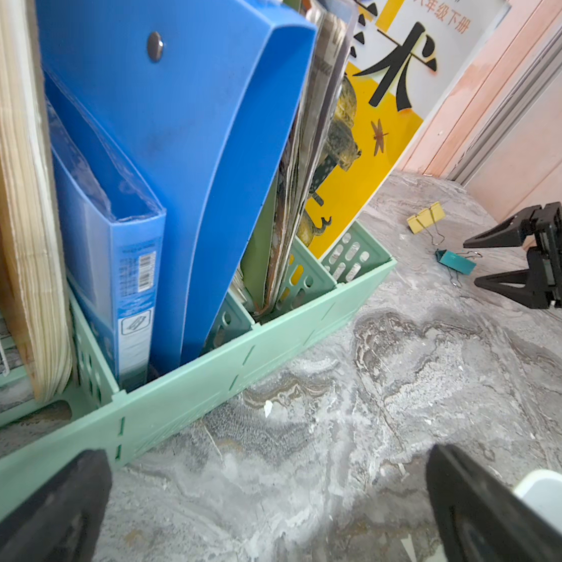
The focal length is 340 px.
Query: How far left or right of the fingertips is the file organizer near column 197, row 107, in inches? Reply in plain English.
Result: In the left-right direction, the file organizer near column 197, row 107 is displaced from the claw by 0.8 inches to the left.
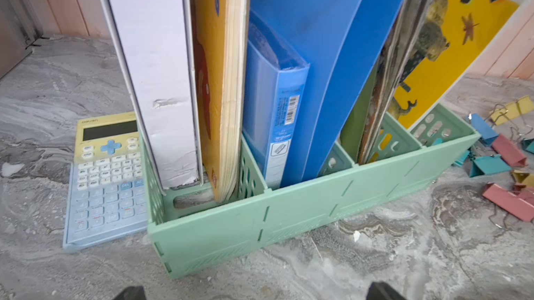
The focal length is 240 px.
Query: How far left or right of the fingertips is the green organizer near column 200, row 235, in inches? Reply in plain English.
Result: In the left-right direction, the green organizer near column 200, row 235 is displaced from the claw by 1.6 inches to the left.
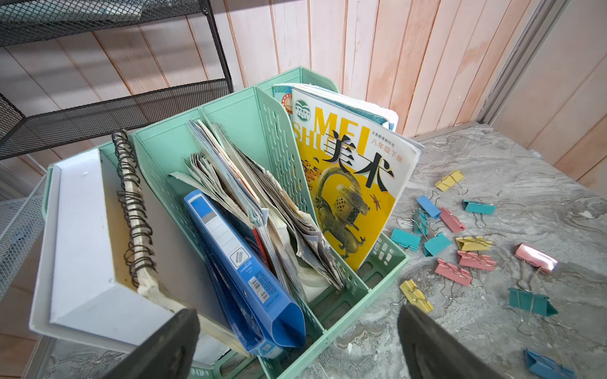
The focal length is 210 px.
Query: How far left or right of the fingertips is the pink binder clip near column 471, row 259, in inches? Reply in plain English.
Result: In the left-right direction, the pink binder clip near column 471, row 259 is displaced from the claw by 12.1 inches to the right.
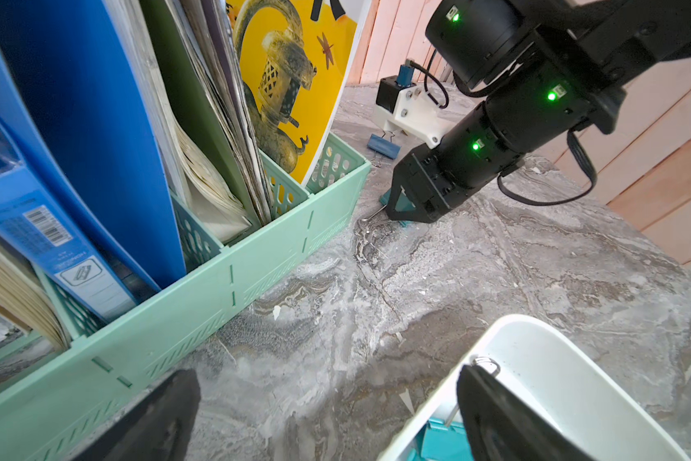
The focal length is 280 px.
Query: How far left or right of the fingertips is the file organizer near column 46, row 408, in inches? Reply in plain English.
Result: In the left-right direction, the file organizer near column 46, row 408 is displaced from the claw by 5.4 inches to the left.
